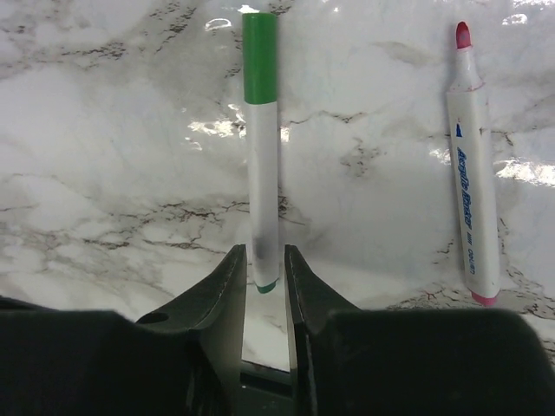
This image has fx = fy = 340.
Checking: how far is the green cap at (259, 56) from my camera right now?
A) 12 centimeters B) 20 centimeters
Answer: A
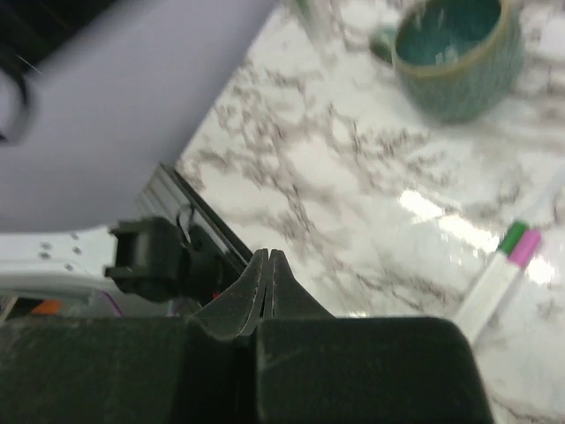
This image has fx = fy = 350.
Checking: how far is pixel (229, 182) from my camera right now?
A) 53 centimeters B) 91 centimeters
Answer: A
